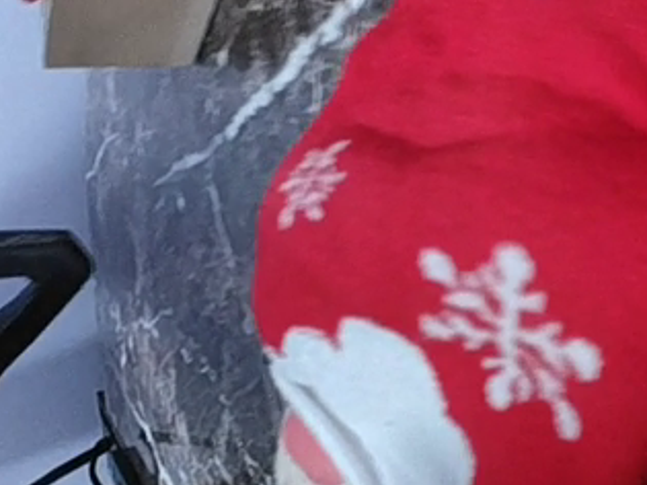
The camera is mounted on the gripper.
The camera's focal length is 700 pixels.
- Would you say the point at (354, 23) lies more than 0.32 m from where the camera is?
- No
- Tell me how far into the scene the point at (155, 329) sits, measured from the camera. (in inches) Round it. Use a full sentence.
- The camera sees the point at (155, 329) at a depth of 13 in.
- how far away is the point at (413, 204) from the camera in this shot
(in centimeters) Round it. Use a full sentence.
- From the viewpoint of this photo, the point at (413, 204) is 8 cm away.
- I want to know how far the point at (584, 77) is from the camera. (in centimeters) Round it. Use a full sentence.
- From the viewpoint of this photo, the point at (584, 77) is 6 cm away.
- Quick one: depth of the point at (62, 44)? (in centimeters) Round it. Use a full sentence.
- The point at (62, 44) appears at a camera distance of 21 cm.
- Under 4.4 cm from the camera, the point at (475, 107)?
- No
